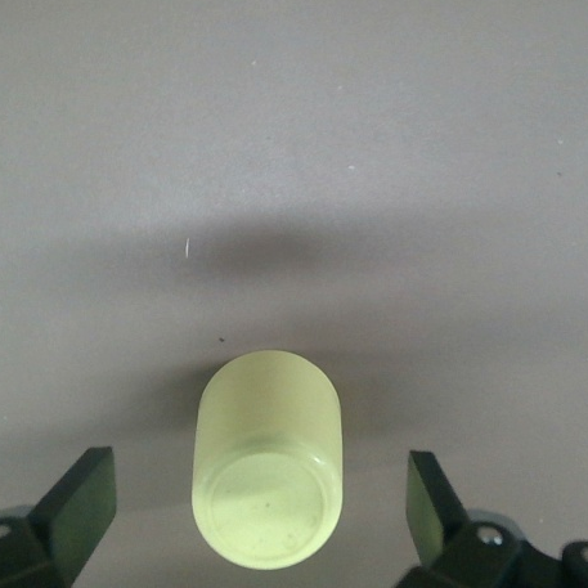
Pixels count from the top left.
Prompt: how far ahead along the gripper direction is the yellow cup
Response: Approx. 2.5 cm

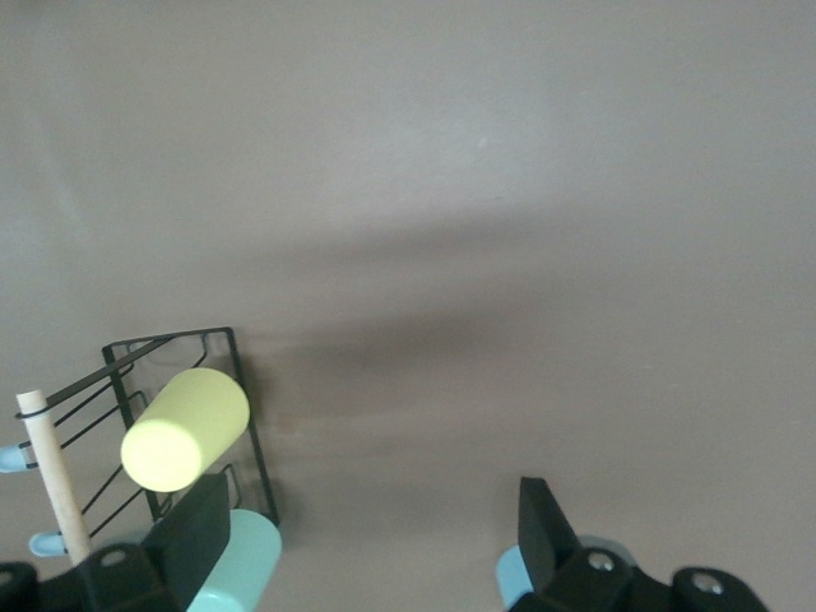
Prompt: how far ahead along the gripper direction is the yellow cup
Response: Approx. 19.8 cm

